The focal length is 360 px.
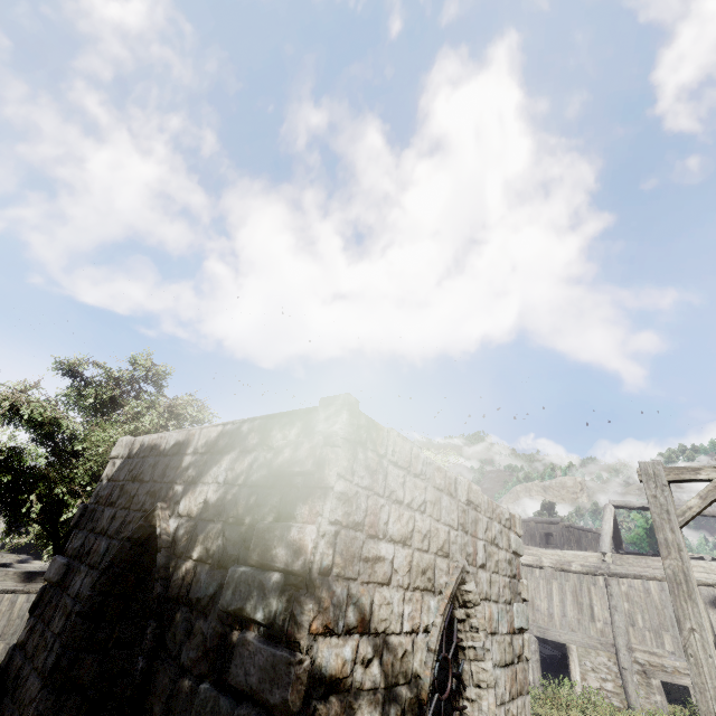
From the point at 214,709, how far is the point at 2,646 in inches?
750

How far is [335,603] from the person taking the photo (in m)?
3.14

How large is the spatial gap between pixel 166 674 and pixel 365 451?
283 cm

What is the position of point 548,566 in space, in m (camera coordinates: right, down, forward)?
(8.28, 9.05, 15.53)

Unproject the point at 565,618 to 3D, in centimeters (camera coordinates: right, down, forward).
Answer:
(833, 1044, 1437)

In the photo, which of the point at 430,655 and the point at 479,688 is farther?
the point at 479,688

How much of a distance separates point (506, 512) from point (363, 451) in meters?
4.79

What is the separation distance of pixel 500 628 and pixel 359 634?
384cm

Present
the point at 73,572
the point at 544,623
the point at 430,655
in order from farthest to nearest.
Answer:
the point at 544,623, the point at 73,572, the point at 430,655

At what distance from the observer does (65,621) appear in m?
5.03

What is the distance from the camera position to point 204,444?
203 inches

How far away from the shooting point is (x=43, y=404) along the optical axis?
8758 mm

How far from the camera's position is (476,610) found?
16.9 feet

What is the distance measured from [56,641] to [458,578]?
5.58 metres

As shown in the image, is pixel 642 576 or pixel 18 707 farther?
pixel 642 576

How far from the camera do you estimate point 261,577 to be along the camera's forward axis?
3238 mm

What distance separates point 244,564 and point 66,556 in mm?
4749

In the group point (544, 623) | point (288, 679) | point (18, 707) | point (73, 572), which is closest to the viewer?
point (288, 679)

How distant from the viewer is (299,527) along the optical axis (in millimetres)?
3289

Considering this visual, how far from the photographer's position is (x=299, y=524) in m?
3.36

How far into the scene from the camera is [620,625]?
43.4 ft

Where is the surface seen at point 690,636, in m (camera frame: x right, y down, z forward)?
(4.14, 3.46, 4.45)

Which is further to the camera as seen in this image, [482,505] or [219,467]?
[482,505]
